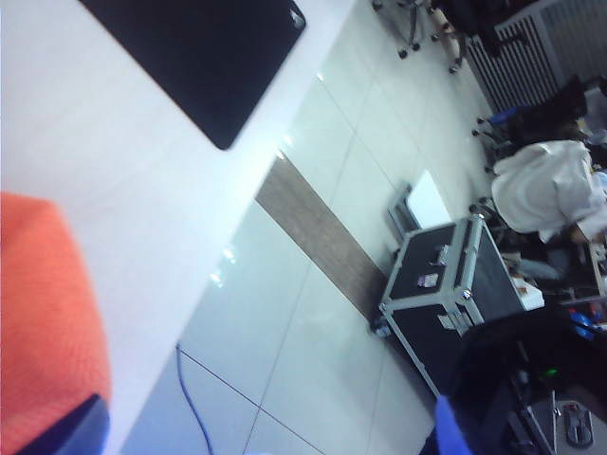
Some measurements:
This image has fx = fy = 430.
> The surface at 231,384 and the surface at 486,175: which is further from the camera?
surface at 486,175
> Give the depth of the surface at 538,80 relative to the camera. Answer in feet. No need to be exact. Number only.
15
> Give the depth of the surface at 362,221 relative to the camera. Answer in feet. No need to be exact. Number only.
8
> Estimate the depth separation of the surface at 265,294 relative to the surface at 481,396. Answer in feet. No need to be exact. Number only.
4
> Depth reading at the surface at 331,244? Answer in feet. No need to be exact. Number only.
7
